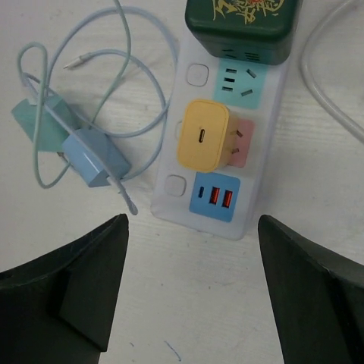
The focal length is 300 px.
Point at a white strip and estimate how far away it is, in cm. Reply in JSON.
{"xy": [264, 114], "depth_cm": 20.3}
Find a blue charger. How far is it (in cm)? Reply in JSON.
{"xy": [94, 160], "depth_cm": 24.6}
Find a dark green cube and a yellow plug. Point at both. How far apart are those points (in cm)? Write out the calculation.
Dark green cube: at (242, 26), depth ≈ 14.5 cm
Yellow plug: at (204, 135), depth ≈ 17.8 cm
Difference across the image ≈ 5.1 cm
Depth difference = 17.8 − 14.5 = 3.3 cm
Distance = √(difference across the image² + depth difference²) = √(5.1² + 3.3²) = 6.1 cm
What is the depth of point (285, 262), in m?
0.105
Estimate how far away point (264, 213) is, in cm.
24.2
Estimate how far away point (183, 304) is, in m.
0.275
